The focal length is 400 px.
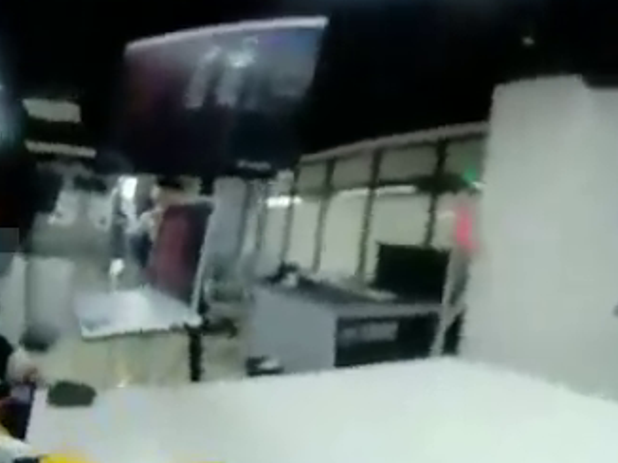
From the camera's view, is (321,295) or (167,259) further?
(321,295)

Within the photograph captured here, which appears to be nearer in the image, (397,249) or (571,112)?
(571,112)

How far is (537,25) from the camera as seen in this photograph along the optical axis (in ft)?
7.25

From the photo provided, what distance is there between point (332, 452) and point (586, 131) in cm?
273.5

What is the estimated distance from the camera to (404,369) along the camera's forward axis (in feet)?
3.33

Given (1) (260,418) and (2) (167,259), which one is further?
(2) (167,259)

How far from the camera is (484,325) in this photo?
105.19 inches

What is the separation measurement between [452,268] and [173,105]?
7.790ft

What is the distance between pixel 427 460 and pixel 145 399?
1.672 feet

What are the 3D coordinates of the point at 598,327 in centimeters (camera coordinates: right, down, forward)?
(183.9, 59.1, 203.1)

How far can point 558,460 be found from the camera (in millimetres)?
471

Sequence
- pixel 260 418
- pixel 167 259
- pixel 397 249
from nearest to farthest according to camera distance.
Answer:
pixel 260 418 < pixel 167 259 < pixel 397 249

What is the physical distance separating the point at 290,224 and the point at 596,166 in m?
4.43

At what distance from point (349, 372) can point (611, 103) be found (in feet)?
8.82

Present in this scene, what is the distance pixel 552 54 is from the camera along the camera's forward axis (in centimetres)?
250.0

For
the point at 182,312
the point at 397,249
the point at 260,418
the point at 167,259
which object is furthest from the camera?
the point at 397,249

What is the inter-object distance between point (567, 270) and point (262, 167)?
2.37 meters

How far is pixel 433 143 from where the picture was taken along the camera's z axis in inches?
161.54

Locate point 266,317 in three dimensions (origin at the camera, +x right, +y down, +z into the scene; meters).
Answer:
(-0.313, 0.586, 2.769)

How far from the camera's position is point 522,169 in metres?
2.61

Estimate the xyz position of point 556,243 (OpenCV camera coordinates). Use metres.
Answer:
(1.666, 0.047, 2.353)

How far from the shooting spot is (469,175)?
3.65m

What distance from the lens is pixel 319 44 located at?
754 mm
